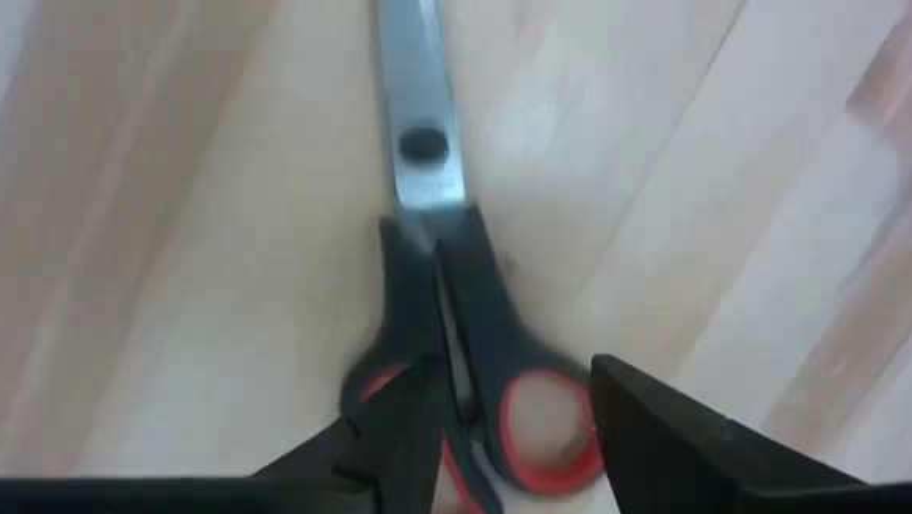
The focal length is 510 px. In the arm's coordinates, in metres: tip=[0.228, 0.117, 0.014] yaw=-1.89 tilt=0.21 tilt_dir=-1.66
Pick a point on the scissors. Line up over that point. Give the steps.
Scissors: pixel (440, 261)
Spot straight below the gripper: (491, 327)
Error right in the picture ≈ -0.012 m
Error up in the picture ≈ 0.018 m
Picture right, in the arm's axes = (cos(yaw), sin(yaw)) = (cos(-1.89), sin(-1.89)) = (-0.314, -0.949)
Picture up, in the arm's axes = (-sin(yaw), cos(yaw)) = (0.949, -0.314)
Move = error right × picture right + error up × picture up = -0.012 × (-0.314, -0.949) + 0.018 × (0.949, -0.314) = (0.021, 0.006) m
Goal = tip + move = (0.228, 0.117) + (0.021, 0.006) = (0.249, 0.123) m
Length of the move = √(0.021² + 0.006²) = 0.022 m
Lined up before moving (within 0.02 m)? 0.022 ≥ 0.02, so no
